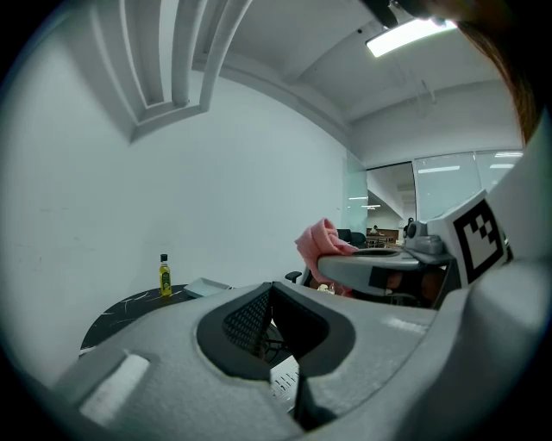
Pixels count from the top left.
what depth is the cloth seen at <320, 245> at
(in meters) 0.14
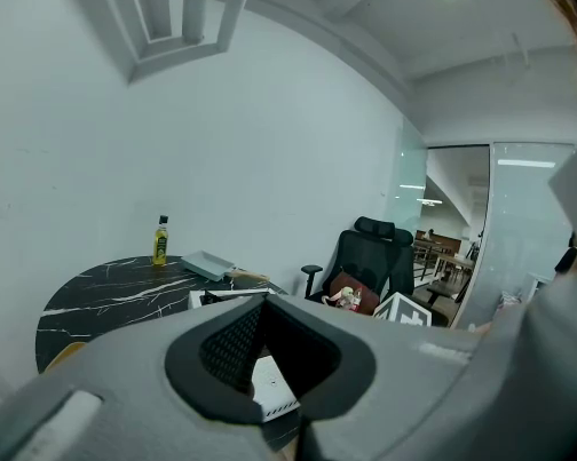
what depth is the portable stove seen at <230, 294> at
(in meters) 0.47
